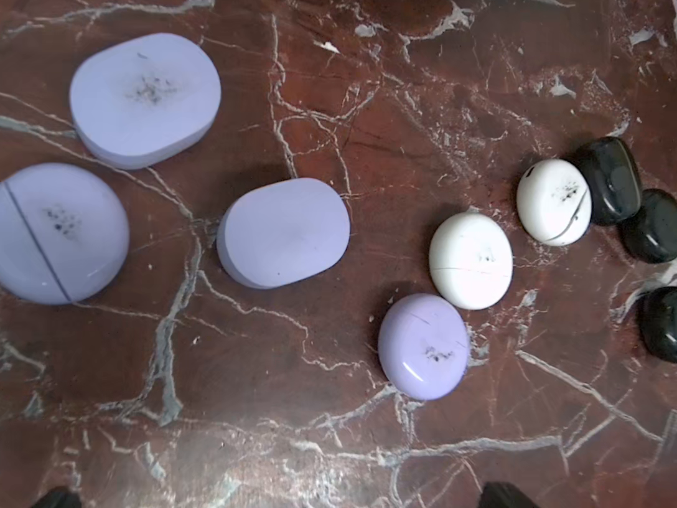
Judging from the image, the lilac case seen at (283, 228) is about 0.060 m long.
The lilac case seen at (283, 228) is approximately 0.039 m in width.
